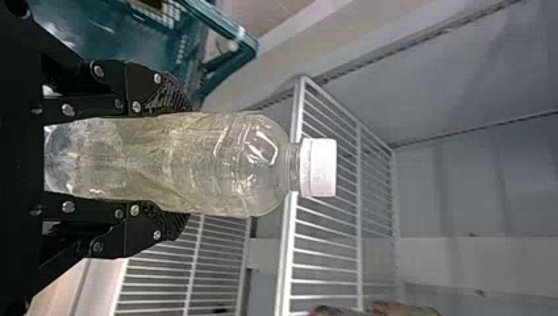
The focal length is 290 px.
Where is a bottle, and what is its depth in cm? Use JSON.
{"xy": [208, 163], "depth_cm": 13.6}
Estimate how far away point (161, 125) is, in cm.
14.4
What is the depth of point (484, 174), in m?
0.522
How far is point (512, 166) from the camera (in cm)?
49.8
